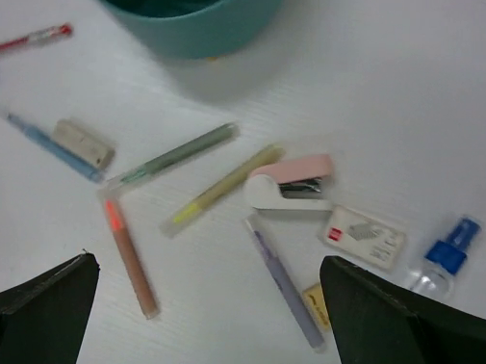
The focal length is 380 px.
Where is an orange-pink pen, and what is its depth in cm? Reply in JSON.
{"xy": [131, 257], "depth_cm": 32.3}
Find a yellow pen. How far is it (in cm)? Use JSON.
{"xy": [220, 189], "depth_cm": 30.3}
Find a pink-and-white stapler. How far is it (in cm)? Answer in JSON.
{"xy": [292, 182], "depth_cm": 27.9}
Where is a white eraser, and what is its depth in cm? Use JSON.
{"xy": [365, 237], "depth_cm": 27.5}
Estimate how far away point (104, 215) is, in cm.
33.2
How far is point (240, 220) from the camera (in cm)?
30.8
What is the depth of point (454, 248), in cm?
25.7
